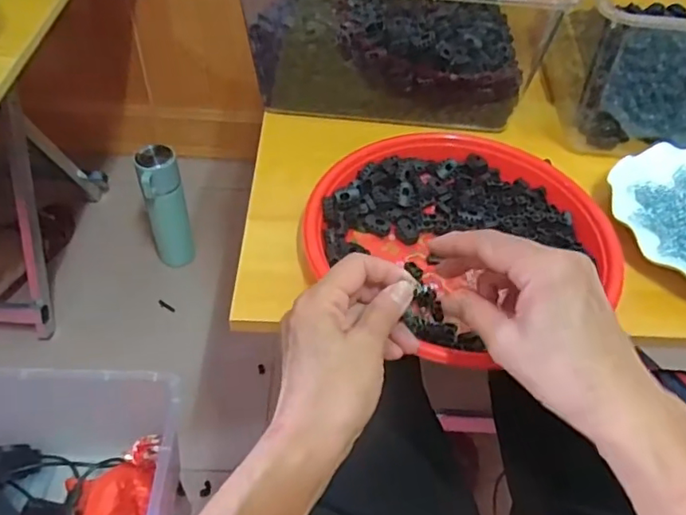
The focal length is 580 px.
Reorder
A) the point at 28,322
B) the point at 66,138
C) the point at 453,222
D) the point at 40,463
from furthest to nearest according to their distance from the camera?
the point at 66,138, the point at 28,322, the point at 40,463, the point at 453,222

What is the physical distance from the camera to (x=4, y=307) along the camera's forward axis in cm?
98.9

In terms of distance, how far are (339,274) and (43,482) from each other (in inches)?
19.19

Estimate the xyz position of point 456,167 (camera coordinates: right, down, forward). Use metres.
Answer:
(0.103, -0.082, 0.530)

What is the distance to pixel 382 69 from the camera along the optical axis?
21.20 inches

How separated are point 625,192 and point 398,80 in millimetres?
227

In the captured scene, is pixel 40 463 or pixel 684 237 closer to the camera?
pixel 684 237

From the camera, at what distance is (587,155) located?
0.57 metres

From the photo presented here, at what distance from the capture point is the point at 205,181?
1.14 meters

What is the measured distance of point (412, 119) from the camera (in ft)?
1.90

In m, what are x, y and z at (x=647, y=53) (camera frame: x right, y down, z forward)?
(0.331, -0.222, 0.634)

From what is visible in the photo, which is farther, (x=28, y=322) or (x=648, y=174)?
(x=28, y=322)

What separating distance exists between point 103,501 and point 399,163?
1.381ft

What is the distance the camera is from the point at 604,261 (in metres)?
0.45

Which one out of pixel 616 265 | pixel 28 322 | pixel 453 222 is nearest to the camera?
pixel 616 265

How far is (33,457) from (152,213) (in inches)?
18.71

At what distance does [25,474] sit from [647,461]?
2.014 feet

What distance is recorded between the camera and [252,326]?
0.43 metres

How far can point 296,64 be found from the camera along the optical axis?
54.6cm

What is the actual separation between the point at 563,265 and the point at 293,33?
34.8 cm

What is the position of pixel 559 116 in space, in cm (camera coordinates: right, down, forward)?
(22.6, -14.7, 60.7)

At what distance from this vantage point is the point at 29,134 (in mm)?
994

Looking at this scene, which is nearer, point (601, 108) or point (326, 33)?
point (326, 33)
